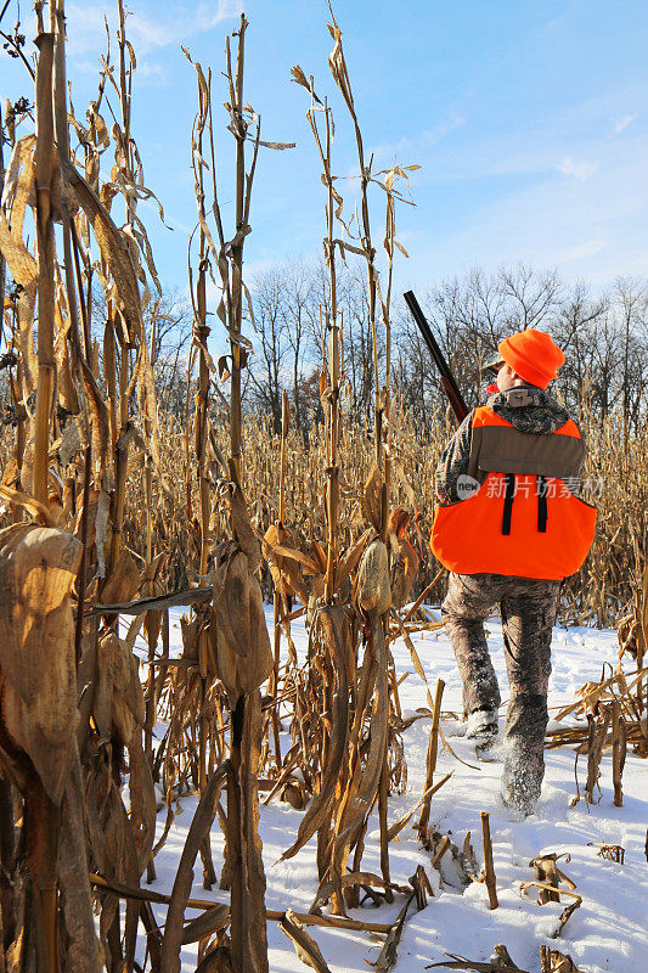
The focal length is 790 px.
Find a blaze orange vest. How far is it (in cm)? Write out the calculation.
Location: (517, 505)
Edges: (492, 573), (568, 420)
Apparent size = sqrt((568 - 492)^2 + (573 - 420)^2) = 171 px
Real size ≈ 62.0 cm
Depth = focal length * real size / apparent size = 790 * 62.0 / 171 = 286.4 cm
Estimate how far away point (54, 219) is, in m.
1.153
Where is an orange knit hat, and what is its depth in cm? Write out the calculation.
Location: (533, 356)
Edges: (505, 338), (557, 372)
Apparent size = sqrt((557 - 505)^2 + (372 - 338)^2) = 62 px
Real size ≈ 22.7 cm
Depth = focal length * real size / apparent size = 790 * 22.7 / 62 = 289.2 cm
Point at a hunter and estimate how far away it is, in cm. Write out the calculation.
Location: (511, 547)
Edges: (503, 799), (518, 332)
Apparent size = sqrt((518 - 503)^2 + (799 - 332)^2) = 467 px
Real size ≈ 170.1 cm
Depth = focal length * real size / apparent size = 790 * 170.1 / 467 = 287.7 cm
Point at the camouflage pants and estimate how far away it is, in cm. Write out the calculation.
Location: (519, 664)
Edges: (490, 574), (529, 810)
Apparent size = sqrt((529 - 490)^2 + (810 - 574)^2) = 239 px
Real size ≈ 87.1 cm
Depth = focal length * real size / apparent size = 790 * 87.1 / 239 = 287.9 cm
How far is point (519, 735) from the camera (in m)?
2.723
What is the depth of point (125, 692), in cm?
137.8
